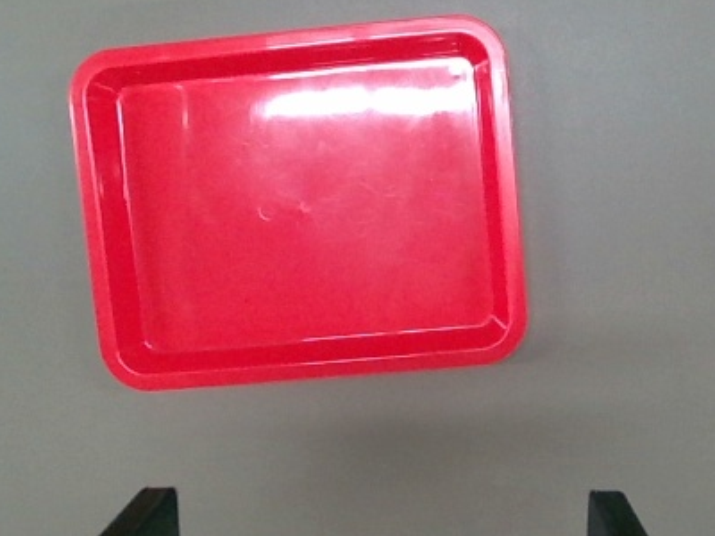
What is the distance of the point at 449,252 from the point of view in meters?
0.545

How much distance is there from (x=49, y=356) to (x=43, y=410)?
0.046m

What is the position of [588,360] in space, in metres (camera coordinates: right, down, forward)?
(0.186, 0.074, 0.542)

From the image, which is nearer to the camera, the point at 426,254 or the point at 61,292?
the point at 426,254

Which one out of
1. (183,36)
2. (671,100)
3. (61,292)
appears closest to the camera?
(671,100)

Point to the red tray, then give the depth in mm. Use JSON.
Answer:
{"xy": [301, 206], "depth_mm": 555}

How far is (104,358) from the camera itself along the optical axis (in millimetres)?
567

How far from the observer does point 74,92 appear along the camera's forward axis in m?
0.541

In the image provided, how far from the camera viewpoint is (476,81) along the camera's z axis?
20.64 inches

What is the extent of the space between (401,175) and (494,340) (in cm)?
14.7

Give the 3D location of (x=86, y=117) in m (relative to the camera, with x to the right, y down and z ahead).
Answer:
(-0.204, -0.115, 0.543)

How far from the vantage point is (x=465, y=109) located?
53.0 cm

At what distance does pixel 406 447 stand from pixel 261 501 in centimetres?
13.0

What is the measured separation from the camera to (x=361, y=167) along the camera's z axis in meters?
0.546

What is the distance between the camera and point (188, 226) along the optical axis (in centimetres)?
56.9

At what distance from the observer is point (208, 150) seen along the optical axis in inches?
22.06

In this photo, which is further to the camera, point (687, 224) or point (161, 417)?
point (161, 417)

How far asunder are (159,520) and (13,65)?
53.0 centimetres
